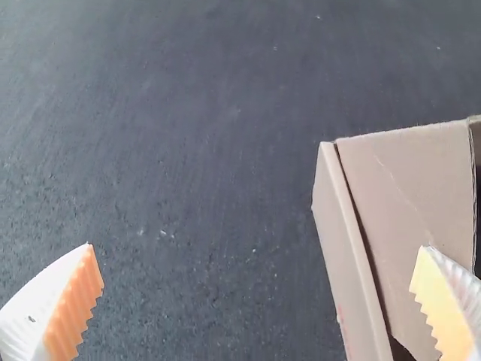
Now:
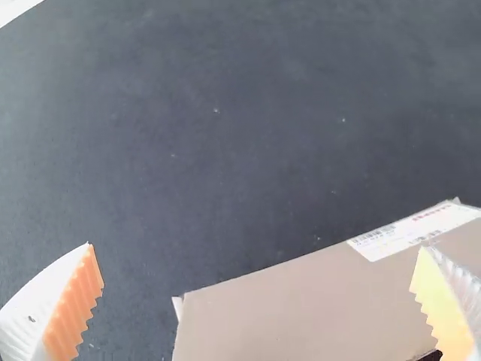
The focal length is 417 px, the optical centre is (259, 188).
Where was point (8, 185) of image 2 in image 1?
[73, 65]
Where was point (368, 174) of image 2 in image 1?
[460, 97]
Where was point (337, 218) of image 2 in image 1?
hidden
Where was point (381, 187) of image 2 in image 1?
[471, 110]
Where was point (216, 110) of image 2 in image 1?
[318, 17]
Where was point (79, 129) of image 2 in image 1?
[165, 19]
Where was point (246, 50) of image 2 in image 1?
out of view
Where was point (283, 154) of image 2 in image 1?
[384, 65]
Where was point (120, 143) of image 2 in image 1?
[214, 33]
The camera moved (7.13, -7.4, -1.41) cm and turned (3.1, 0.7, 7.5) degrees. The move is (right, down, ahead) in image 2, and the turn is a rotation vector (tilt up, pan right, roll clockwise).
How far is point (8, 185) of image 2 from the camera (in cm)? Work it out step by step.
Same point in image 1: (73, 65)
Lens distortion: too large to triangulate
Depth ~ 37.5 cm
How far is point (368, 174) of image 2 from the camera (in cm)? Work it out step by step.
Same point in image 1: (460, 97)
Lens distortion: too large to triangulate
Depth ~ 34.1 cm
